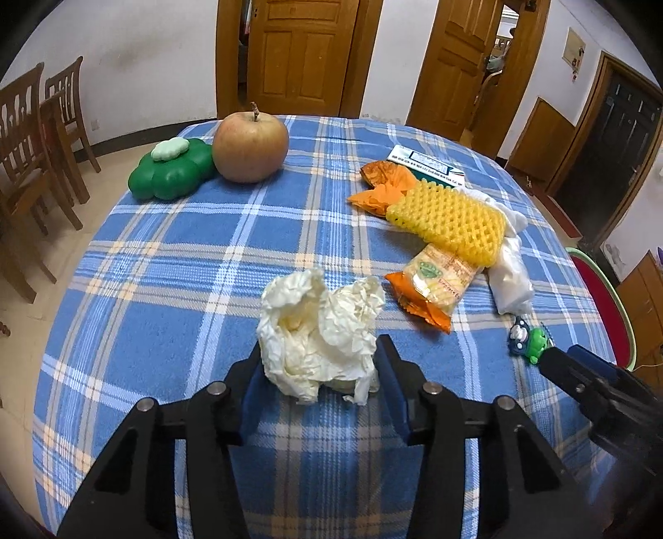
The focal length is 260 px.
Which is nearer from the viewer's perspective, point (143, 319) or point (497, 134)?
point (143, 319)

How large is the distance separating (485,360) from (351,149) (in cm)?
25.6

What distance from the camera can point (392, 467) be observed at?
9.3cm

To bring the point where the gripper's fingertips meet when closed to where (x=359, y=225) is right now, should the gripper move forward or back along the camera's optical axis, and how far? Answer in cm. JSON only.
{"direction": "forward", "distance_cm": 6.2}

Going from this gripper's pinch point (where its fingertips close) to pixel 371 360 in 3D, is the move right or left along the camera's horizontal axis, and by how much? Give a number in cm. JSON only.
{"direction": "right", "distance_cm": 1.7}

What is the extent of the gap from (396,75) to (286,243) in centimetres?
177.2

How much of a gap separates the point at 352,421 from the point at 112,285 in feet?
0.56

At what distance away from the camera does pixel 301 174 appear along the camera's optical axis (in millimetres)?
227

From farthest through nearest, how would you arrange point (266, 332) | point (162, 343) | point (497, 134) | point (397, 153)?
1. point (497, 134)
2. point (397, 153)
3. point (162, 343)
4. point (266, 332)

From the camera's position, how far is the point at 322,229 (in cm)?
18.4

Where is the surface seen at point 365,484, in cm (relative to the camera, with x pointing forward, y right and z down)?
(8.7, 1.7, 9.7)

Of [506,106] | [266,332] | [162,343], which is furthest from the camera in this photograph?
[506,106]

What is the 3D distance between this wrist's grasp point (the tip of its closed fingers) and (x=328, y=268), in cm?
5.0

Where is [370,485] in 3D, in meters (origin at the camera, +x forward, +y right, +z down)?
(0.087, 0.019, 0.098)

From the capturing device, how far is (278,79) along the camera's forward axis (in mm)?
1518

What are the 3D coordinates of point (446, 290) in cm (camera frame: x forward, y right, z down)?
(13.7, 6.9, 1.0)

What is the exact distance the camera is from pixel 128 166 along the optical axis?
1213 millimetres

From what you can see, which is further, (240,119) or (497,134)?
(497,134)

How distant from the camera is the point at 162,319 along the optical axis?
0.12 m

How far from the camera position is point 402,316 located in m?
0.15

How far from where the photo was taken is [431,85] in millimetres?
1522

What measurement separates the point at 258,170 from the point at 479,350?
0.21 m

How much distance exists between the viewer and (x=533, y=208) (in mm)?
285

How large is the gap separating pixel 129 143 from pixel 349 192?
216.0cm

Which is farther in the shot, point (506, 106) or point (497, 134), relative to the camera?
point (497, 134)

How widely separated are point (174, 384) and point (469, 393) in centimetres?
16.0

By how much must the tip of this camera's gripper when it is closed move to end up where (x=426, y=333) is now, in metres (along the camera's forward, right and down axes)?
(0.011, 0.059, 0.001)
